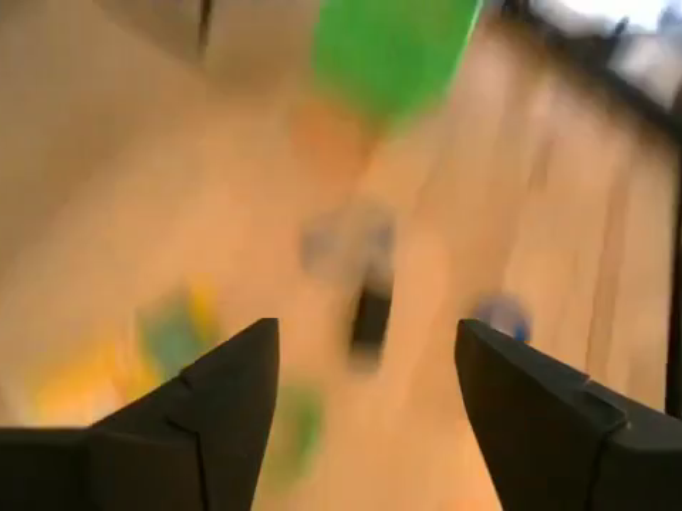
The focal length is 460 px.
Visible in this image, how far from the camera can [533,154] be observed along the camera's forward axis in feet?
1.478

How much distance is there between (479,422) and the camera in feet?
0.306

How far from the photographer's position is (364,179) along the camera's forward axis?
35.3 cm

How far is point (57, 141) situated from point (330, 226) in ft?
0.585

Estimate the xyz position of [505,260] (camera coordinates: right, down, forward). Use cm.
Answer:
(13.5, 0.4, 38.4)

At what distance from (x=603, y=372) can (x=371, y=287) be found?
0.219m

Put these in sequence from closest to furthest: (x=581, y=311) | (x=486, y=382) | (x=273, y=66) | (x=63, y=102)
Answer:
(x=486, y=382)
(x=63, y=102)
(x=273, y=66)
(x=581, y=311)

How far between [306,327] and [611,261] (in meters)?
0.317

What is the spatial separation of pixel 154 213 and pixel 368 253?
146 mm

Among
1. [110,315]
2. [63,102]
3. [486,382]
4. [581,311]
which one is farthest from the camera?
[581,311]

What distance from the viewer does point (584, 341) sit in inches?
15.29

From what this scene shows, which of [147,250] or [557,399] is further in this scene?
[147,250]

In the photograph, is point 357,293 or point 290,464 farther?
point 357,293

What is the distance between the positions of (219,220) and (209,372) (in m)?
0.230

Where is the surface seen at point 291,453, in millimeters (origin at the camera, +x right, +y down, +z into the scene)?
(-28, 113, 260)

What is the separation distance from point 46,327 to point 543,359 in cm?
24.1

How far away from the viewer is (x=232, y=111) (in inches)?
12.84

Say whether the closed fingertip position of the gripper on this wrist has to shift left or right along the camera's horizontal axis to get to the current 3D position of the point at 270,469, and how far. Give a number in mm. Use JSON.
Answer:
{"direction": "left", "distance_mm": 45}

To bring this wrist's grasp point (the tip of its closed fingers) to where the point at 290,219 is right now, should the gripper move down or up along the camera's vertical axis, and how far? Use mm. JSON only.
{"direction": "up", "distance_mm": 45}

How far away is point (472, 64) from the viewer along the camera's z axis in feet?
1.516

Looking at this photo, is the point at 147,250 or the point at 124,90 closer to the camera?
the point at 147,250

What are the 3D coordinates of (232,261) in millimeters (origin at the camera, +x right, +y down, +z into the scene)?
(-68, 4, 286)

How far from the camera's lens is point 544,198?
1.423 feet

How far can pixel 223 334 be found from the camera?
26.8 cm

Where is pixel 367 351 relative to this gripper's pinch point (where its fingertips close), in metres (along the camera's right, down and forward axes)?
(0.011, 0.042, 0.187)

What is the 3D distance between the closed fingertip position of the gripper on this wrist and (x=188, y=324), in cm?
17.5

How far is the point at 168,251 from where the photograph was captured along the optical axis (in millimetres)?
271
